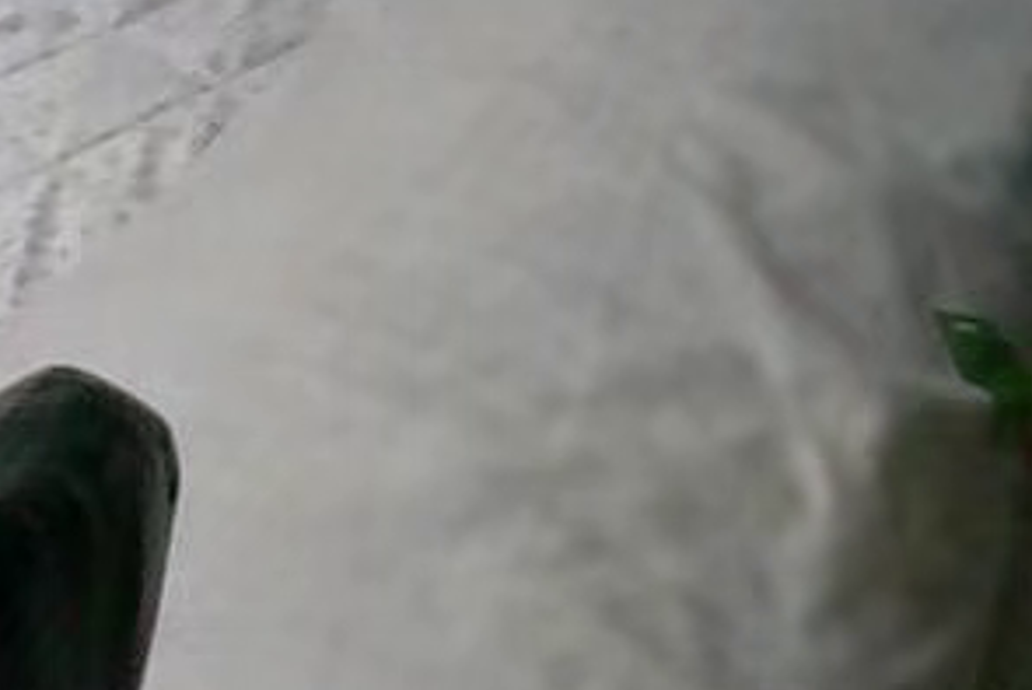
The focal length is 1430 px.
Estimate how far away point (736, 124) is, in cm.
42.4
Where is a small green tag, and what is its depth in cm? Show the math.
Location: (991, 366)
Edge pixels: (955, 312), (1030, 422)
Size in the image = sqrt((1030 - 955)**2 + (422 - 312)**2) = 133 px
Actual size ~ 4.1 cm
Distance = focal length * actual size / size in the image = 1430 * 4.1 / 133 = 44.1 cm
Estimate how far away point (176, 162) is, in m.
0.695
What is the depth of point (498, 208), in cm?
40.2
